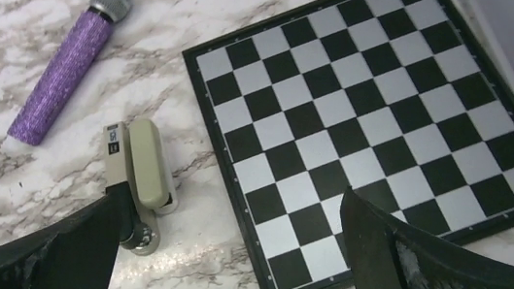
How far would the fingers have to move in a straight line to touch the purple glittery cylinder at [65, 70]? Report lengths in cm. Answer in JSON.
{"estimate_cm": 40.7}
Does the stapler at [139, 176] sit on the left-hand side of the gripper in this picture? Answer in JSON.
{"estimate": true}
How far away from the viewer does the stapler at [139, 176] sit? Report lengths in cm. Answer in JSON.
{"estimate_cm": 39.8}
